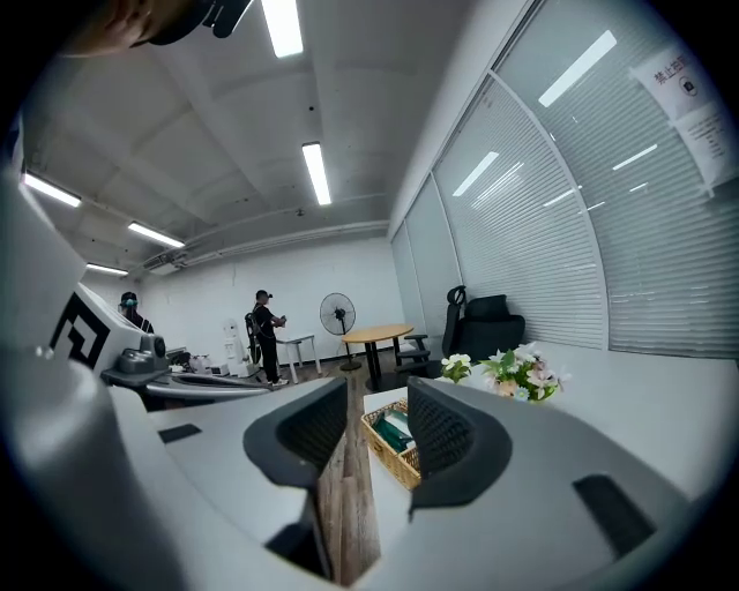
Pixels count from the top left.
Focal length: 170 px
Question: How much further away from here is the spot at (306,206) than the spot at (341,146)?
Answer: Approximately 86 cm

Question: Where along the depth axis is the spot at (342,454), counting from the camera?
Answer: Approximately 113 cm

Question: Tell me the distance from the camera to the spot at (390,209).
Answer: Approximately 334 cm

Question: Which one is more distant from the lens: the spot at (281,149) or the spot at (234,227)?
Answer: The spot at (234,227)

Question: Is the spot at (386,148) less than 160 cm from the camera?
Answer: No

